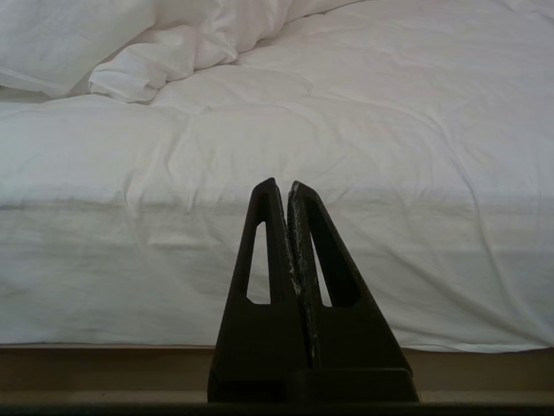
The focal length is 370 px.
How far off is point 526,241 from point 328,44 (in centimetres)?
48.7

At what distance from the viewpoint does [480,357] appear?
1.706 ft

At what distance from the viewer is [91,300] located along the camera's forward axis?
1.449ft

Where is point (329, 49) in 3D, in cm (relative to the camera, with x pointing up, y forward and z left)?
(28.6, 68.2, -9.3)

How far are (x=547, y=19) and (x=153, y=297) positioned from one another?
918 mm

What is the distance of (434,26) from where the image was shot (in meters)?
0.81

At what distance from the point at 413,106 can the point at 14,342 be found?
23.67 inches

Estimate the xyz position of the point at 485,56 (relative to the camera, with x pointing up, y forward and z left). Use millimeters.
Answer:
(251, 638, -345)

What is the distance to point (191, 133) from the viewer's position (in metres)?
0.43

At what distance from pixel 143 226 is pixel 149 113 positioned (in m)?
0.15

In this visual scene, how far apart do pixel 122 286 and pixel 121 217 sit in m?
0.09

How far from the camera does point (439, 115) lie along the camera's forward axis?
46.5 centimetres

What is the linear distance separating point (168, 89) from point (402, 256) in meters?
0.38

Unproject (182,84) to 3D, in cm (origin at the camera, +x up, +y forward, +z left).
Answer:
(17.7, 52.9, 13.7)

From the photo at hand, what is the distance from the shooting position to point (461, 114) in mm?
470

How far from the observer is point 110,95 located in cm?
49.1

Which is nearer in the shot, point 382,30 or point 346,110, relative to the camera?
point 346,110

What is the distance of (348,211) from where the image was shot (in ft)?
1.29

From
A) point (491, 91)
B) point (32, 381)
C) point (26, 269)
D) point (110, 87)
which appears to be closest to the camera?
point (26, 269)

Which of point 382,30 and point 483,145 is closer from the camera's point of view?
point 483,145

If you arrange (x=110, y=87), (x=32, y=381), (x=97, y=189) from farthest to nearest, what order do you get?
(x=32, y=381), (x=110, y=87), (x=97, y=189)

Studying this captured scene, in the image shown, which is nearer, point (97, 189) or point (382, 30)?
point (97, 189)

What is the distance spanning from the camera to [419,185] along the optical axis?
39.2 centimetres
